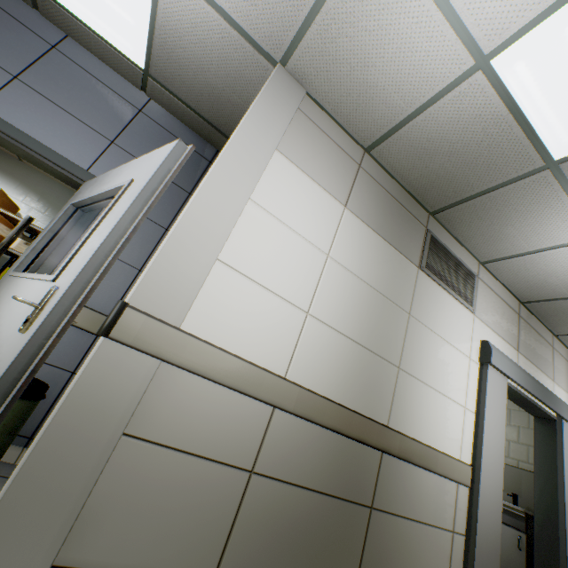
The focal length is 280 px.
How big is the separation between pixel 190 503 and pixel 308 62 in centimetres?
295

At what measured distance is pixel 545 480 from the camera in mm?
3449

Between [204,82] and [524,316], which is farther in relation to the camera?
[524,316]

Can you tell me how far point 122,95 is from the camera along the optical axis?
285 centimetres

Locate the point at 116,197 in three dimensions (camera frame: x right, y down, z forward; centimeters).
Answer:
(-91, -47, 154)

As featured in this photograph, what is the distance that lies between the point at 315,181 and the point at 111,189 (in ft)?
4.67

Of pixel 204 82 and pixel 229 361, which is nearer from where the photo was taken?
pixel 229 361

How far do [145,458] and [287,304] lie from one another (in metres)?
1.13

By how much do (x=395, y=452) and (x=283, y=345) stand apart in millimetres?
1211

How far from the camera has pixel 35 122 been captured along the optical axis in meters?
2.43

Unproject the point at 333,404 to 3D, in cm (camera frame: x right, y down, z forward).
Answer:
(33, 81, 190)

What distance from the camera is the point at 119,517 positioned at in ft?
4.17

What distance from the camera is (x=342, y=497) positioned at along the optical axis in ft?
6.13

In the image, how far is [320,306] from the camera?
2061 mm

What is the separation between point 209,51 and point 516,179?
9.08 ft

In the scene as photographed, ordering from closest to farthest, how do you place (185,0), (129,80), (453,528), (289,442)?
(289,442)
(185,0)
(453,528)
(129,80)

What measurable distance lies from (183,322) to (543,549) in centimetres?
474

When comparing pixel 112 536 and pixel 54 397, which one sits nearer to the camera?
pixel 112 536

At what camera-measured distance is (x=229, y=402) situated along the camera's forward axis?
161 cm

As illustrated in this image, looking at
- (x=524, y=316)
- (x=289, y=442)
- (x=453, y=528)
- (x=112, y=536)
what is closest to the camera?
(x=112, y=536)

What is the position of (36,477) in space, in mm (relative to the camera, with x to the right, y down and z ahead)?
(-988, 772, 1136)

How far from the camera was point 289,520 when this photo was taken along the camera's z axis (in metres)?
1.66

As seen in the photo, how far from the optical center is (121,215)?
1369 millimetres
